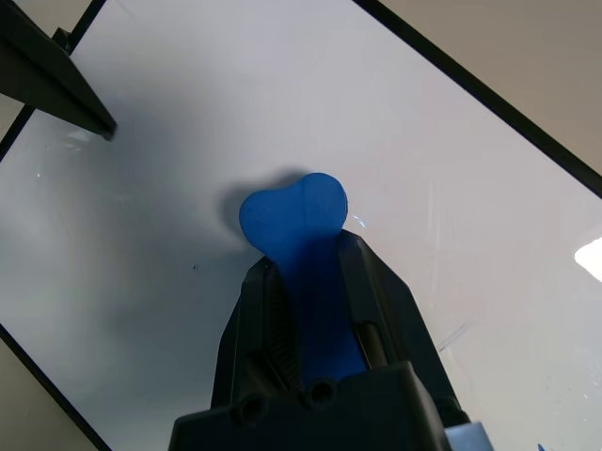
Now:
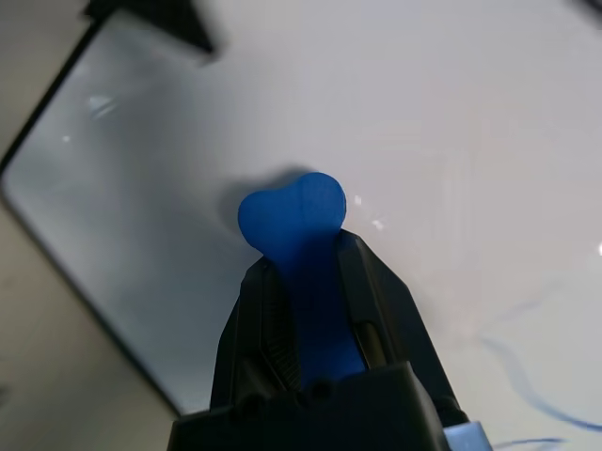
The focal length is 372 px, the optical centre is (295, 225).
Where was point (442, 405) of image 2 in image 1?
on the gripper
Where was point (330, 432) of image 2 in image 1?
on the gripper
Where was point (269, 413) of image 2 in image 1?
on the gripper
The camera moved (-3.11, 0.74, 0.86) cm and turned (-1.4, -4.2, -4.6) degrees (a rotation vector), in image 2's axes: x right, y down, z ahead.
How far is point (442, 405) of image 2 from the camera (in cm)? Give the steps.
Match in image 1: it moves with the camera, so can't triangulate
Estimated depth ≈ 6.9 cm
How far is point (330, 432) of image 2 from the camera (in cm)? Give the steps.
Match in image 1: it moves with the camera, so can't triangulate
Estimated depth ≈ 6.1 cm
